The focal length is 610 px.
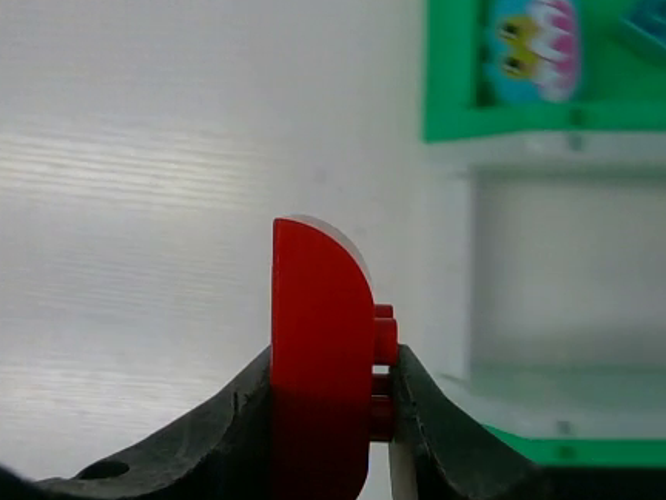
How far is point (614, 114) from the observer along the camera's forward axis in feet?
0.75

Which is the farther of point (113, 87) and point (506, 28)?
point (113, 87)

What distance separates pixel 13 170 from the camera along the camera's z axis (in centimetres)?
33.3

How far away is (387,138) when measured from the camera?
31.3 cm

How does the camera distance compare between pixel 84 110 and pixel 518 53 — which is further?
pixel 84 110

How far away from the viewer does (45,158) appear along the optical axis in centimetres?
33.1

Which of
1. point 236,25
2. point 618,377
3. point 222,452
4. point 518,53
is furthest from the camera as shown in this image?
point 236,25

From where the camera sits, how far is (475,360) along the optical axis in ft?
1.01

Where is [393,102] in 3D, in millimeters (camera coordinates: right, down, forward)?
(31, -75, 312)

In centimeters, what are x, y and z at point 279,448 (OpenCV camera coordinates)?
(-1.0, 3.7, 11.2)

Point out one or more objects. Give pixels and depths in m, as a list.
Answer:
- green containers (594, 85): 0.300 m
- red half-round lego (316, 409): 0.112 m

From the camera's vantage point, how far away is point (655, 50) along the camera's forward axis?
0.28 m

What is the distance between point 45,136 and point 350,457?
0.29 m

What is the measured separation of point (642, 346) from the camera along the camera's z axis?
29.9 cm

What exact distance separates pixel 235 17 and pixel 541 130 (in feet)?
0.56

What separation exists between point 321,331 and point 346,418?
1.7 cm

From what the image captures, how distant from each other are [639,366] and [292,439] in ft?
0.82

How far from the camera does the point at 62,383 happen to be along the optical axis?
0.33 metres
